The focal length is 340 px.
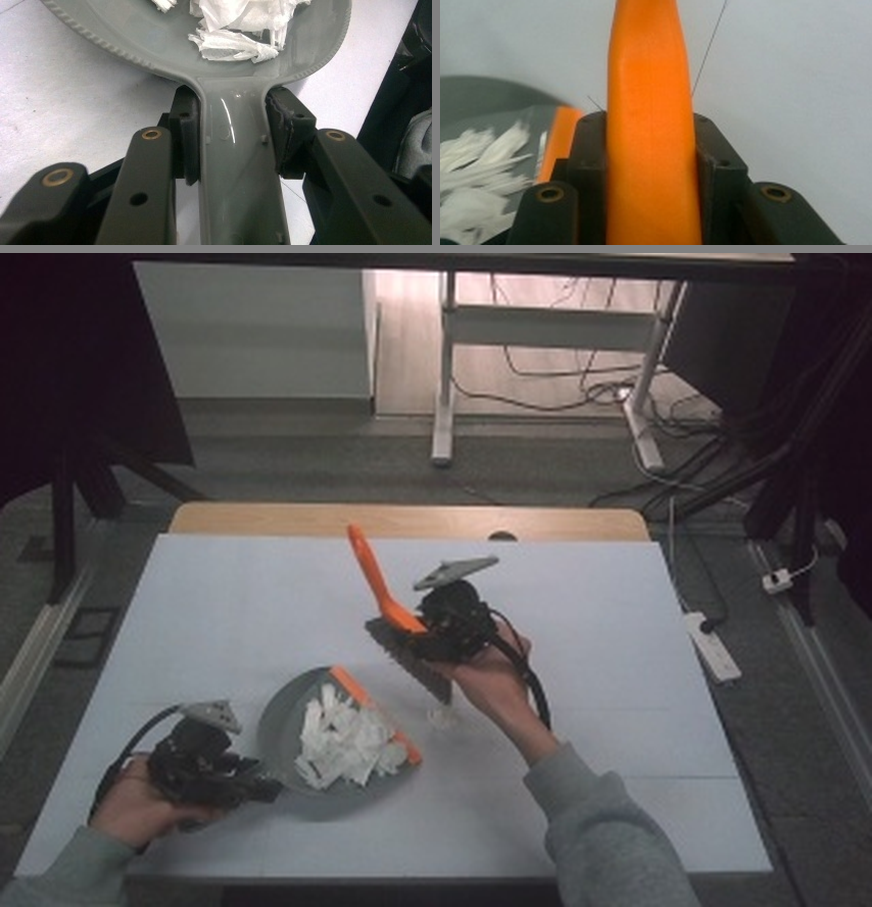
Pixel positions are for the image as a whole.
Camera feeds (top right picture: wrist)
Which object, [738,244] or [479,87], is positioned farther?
[479,87]

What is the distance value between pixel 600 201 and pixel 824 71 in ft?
0.72

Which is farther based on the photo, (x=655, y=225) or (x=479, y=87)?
(x=479, y=87)

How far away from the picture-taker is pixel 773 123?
22.9 cm

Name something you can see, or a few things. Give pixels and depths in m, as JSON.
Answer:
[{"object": "brush", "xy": [649, 113], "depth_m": 0.089}]

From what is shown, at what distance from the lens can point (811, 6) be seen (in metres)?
0.28

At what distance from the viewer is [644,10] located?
99mm

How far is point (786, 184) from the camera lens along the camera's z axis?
0.686 feet

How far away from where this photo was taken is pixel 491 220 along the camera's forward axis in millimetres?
192

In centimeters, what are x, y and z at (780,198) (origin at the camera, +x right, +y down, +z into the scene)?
(2.5, 1.6, 7.4)

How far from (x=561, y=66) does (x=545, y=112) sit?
0.04 metres

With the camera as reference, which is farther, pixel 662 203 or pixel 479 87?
pixel 479 87

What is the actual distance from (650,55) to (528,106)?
16.3 cm

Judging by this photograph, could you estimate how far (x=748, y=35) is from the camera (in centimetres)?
26.6

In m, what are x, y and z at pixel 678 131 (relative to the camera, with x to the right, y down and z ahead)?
(0.005, 0.002, 0.089)

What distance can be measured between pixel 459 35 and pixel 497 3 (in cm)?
4.4

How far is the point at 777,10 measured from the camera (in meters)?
0.28

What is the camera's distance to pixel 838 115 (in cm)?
23.3
